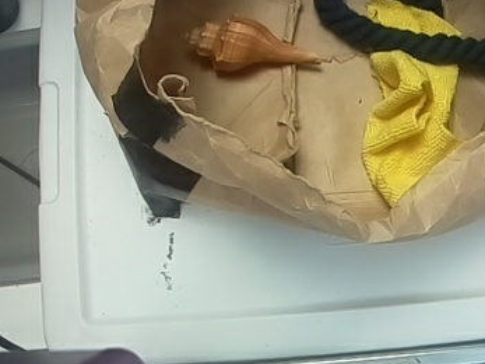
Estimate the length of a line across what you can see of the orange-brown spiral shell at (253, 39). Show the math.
True size ≈ 2.9 cm
Opposite edges: (251, 19), (257, 67)
Apparent size = √((257 - 251)² + (67 - 19)²) = 48 px
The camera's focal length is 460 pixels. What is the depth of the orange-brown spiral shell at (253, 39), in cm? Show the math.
Depth = focal length × true size / apparent size = 460 × 2.9 / 48 = 27.8 cm
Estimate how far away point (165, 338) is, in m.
0.293
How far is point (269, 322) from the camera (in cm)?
29.1
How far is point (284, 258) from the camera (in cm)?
29.5
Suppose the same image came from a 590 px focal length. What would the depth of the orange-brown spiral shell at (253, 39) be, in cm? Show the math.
Depth = focal length × true size / apparent size = 590 × 2.9 / 48 = 35.6 cm
